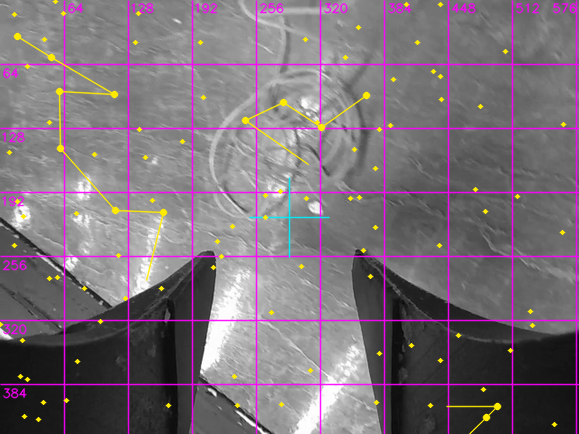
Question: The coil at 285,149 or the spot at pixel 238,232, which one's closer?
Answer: coil at 285,149

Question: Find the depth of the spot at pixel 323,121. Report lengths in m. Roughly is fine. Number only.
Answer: 0.15

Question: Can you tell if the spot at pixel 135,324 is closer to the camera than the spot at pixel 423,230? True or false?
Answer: True

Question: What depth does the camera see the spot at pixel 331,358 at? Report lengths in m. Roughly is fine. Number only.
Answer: 0.19

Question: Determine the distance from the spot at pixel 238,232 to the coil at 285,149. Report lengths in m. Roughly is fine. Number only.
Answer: 0.05

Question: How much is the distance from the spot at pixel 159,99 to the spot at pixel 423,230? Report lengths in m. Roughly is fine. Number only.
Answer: 0.15

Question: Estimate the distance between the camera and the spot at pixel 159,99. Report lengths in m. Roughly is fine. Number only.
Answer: 0.19

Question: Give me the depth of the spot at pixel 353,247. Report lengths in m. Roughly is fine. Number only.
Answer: 0.17

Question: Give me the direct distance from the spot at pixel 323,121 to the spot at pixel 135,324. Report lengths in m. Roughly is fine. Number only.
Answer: 0.11

